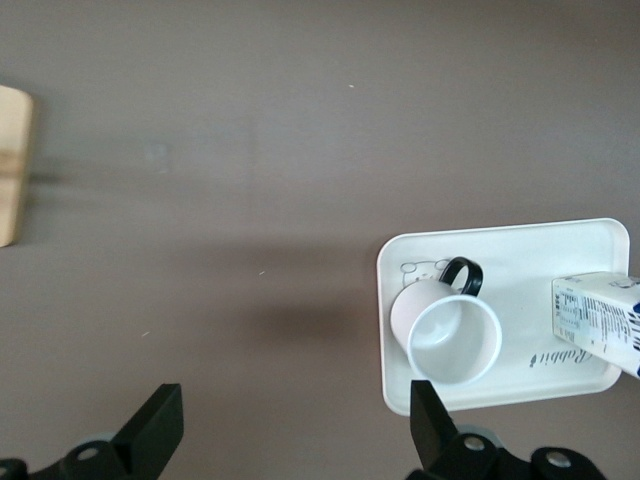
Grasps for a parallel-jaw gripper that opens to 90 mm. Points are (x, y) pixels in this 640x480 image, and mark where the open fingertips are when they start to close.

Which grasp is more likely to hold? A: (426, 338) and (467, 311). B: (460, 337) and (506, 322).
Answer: B

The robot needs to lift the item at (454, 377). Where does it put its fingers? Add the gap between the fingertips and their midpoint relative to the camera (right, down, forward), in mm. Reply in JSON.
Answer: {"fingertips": [[456, 321], [498, 294]], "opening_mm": 52, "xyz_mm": [161, 66, 403]}

